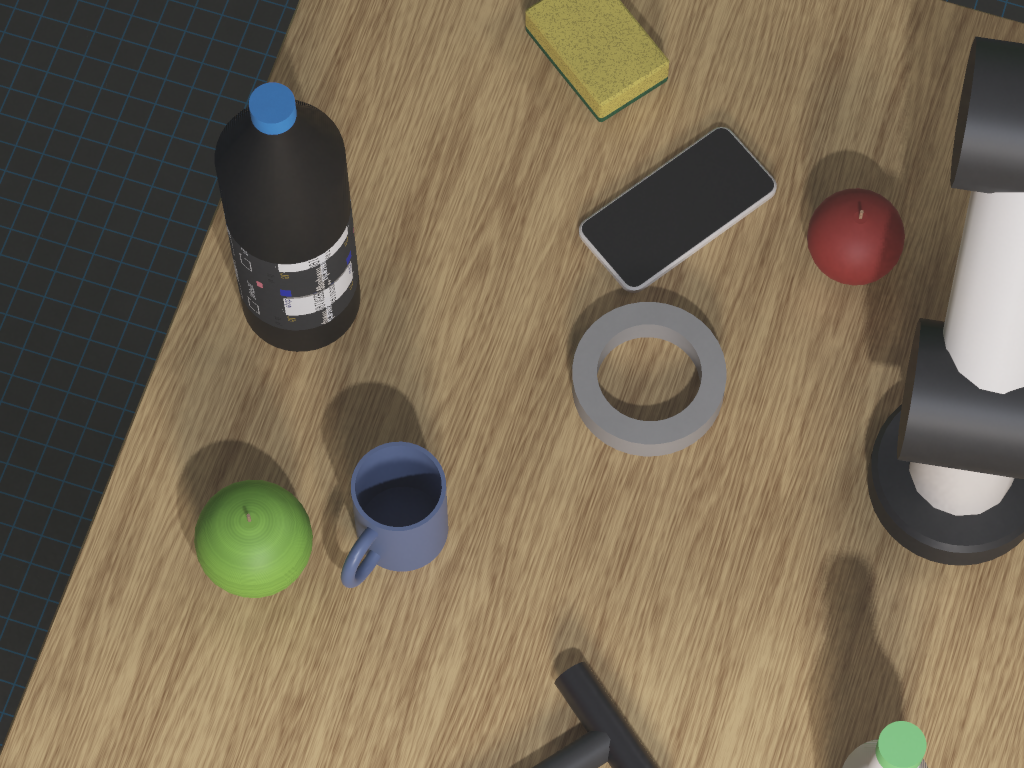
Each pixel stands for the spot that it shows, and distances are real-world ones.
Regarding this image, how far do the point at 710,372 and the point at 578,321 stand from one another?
11.0 cm

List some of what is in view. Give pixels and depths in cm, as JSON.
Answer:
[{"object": "mug", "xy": [396, 511], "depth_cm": 228.1}]

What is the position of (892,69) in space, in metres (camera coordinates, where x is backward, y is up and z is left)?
(-2.421, 0.239, -0.289)

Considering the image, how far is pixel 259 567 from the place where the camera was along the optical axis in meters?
2.20

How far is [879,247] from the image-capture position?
90.57 inches

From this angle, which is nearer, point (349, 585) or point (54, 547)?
point (349, 585)

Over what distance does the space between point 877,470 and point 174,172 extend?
1.29m

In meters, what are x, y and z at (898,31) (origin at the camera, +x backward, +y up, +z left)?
(-2.433, 0.270, -0.296)

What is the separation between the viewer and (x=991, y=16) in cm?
243.8

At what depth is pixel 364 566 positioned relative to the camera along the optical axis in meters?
2.24

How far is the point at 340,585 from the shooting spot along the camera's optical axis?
2264 millimetres

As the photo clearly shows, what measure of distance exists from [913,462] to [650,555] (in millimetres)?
198

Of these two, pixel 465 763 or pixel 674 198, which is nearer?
pixel 465 763

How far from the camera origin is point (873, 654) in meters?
2.25

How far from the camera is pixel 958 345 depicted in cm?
209.6

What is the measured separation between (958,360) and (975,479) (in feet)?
0.38

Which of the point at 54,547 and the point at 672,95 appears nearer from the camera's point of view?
the point at 672,95

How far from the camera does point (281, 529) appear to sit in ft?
7.23
